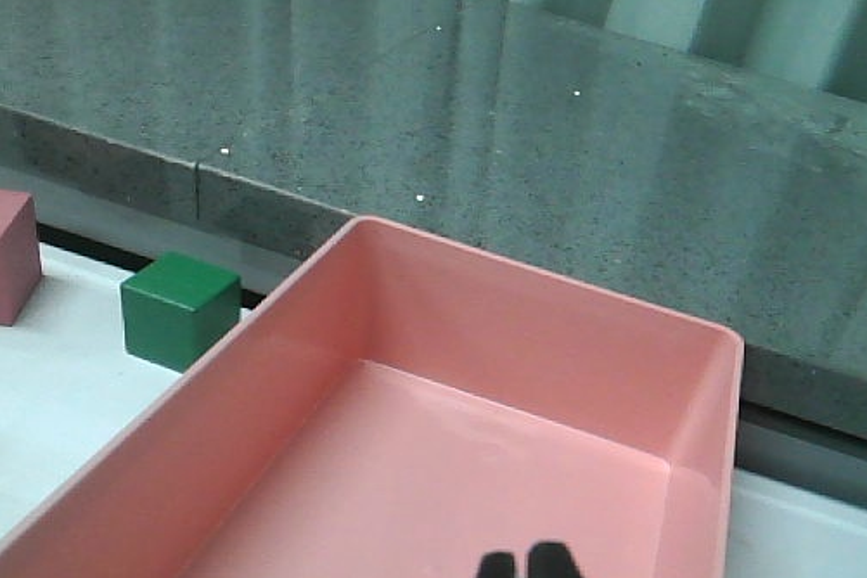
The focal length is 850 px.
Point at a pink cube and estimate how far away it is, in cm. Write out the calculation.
Position in the image: (7, 274)
Edge pixels: (6, 191), (6, 324)
Size in pixels = 324 − 191 = 133 px
True size ≈ 8.1 cm
Depth = focal length × true size / size in pixels = 850 × 8.1 / 133 = 51.8 cm
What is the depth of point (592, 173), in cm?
66.5
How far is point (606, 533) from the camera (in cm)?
47.9
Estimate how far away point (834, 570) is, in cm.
49.9
